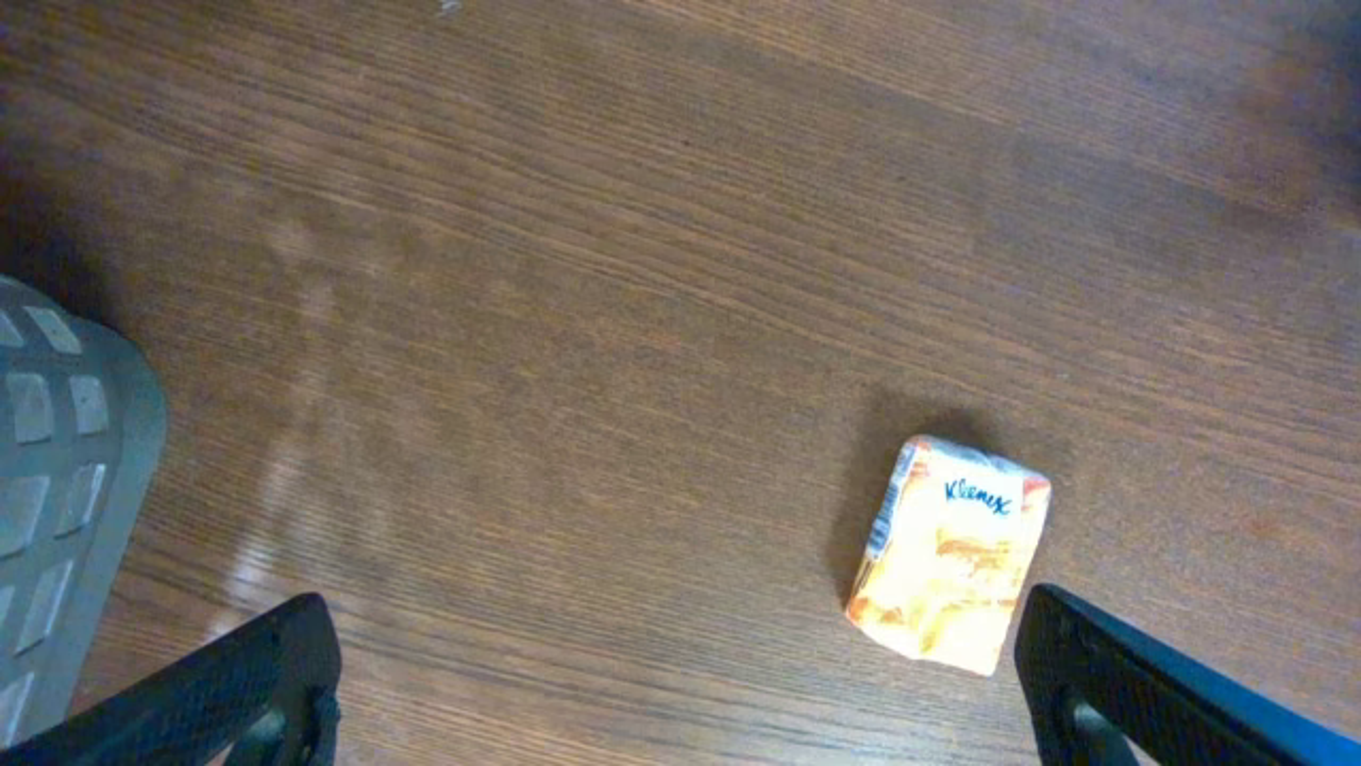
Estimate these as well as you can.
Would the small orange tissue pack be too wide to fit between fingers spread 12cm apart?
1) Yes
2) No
2
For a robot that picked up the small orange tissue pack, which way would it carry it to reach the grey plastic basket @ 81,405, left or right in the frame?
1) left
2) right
1
